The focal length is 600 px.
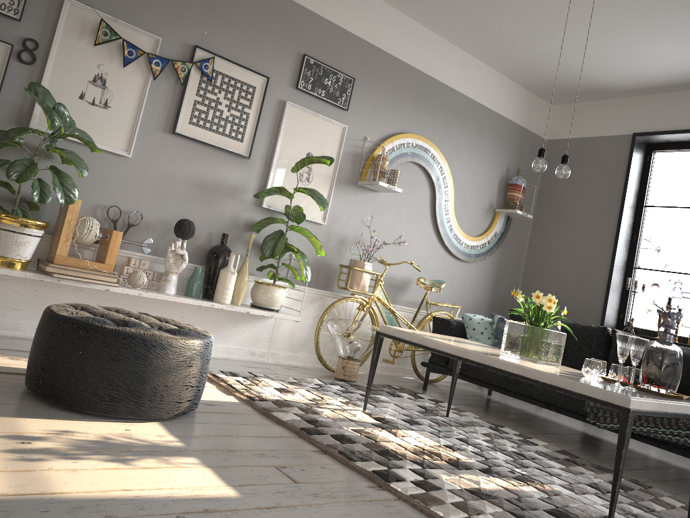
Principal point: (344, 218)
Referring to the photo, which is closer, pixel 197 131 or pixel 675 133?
pixel 197 131

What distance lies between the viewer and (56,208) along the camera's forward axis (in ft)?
11.4

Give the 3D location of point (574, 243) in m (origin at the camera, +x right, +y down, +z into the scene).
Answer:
(2.24, 0.25, 5.81)

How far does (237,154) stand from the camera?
4137 mm

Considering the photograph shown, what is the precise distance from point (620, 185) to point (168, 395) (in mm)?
4709

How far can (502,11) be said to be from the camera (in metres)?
4.63

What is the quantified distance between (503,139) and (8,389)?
15.8 ft

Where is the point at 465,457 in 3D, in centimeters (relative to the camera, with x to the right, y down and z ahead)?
(56, 112, 279)

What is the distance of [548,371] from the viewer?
259 centimetres

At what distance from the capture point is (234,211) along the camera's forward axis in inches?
164

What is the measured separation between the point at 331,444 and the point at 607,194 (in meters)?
4.22

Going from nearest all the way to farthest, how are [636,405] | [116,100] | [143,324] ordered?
[636,405] < [143,324] < [116,100]

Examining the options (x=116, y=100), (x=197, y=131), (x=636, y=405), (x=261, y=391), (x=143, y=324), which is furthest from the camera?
(x=197, y=131)

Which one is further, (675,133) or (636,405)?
(675,133)

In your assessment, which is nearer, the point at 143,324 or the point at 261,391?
the point at 143,324

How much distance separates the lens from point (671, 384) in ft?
8.66

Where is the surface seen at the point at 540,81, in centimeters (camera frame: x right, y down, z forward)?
(191, -133, 581)

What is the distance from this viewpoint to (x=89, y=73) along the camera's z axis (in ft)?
11.6

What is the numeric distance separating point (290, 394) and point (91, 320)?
4.55 ft

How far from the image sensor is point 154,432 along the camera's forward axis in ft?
7.30

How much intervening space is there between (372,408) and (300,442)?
102 centimetres

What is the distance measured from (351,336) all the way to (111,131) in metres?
2.07

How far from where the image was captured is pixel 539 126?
626 cm
